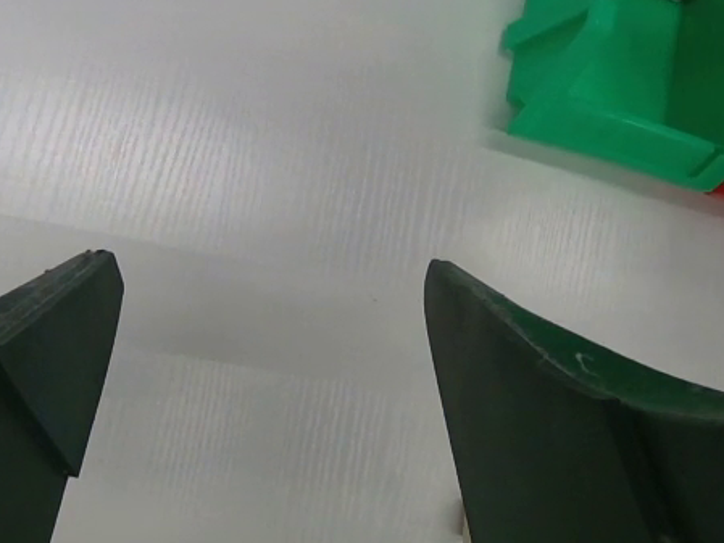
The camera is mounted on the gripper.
the green bin at pixel column 657, row 86 lateral side ... right
gripper advance to level with the green bin at pixel column 657, row 86 (m) ... 0.196
